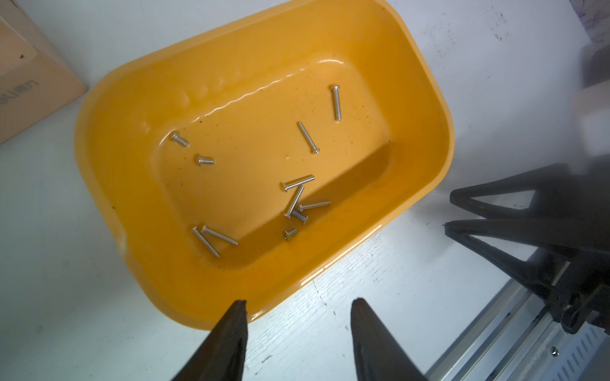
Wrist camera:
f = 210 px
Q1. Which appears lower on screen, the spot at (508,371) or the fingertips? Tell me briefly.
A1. In the photo, the spot at (508,371) appears lower than the fingertips.

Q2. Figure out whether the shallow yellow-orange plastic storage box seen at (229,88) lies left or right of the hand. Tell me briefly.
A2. I'm going with left.

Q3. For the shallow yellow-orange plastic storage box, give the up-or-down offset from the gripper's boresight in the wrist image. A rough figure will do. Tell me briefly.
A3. Nudge it 0.08 metres up.

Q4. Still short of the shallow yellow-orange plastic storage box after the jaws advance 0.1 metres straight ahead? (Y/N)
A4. Y

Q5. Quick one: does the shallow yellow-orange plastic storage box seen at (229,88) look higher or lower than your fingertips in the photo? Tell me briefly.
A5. The shallow yellow-orange plastic storage box seen at (229,88) is higher in the photo.

